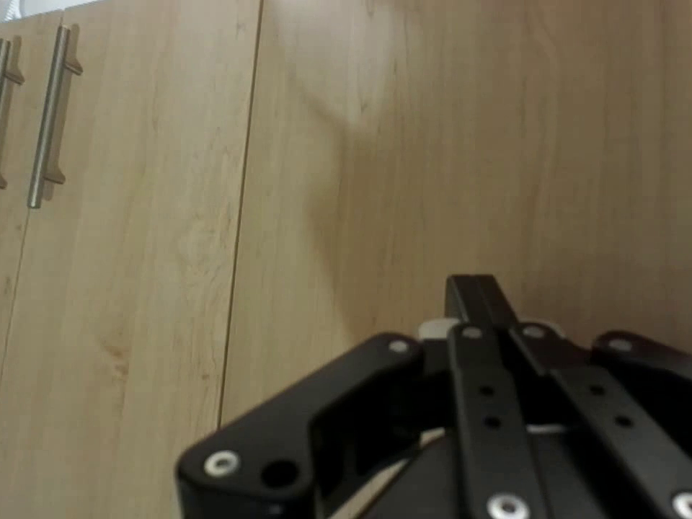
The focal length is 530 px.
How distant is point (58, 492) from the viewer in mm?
511

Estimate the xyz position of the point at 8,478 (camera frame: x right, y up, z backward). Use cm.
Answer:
(-32.8, -21.4, -53.9)

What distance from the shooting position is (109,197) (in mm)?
560

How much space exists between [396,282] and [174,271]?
0.732 feet

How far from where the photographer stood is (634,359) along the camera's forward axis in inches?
4.37

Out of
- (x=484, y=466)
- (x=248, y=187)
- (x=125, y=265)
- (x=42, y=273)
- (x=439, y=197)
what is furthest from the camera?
(x=42, y=273)

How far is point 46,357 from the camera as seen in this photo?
0.550m

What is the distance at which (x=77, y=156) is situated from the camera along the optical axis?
590mm

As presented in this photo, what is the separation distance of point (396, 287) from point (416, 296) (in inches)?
0.72

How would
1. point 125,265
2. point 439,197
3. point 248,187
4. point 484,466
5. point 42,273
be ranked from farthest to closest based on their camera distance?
point 42,273
point 125,265
point 248,187
point 439,197
point 484,466

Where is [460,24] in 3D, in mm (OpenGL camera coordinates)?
(93, 191, -425)

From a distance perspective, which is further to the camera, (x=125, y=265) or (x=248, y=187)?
(x=125, y=265)

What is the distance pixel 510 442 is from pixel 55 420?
1.827 feet

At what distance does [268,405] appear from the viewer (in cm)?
10.2

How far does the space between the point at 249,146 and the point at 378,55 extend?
0.471 ft

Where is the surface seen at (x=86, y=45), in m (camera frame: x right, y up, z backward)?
(-0.293, 0.242, -0.620)

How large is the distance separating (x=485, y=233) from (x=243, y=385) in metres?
0.239

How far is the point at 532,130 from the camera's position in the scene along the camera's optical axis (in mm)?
375

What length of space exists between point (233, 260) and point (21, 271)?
265 millimetres

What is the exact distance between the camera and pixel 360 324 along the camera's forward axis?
0.422m

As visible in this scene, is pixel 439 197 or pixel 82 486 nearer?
pixel 439 197

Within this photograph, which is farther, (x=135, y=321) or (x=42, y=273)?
(x=42, y=273)

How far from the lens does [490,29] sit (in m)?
0.410
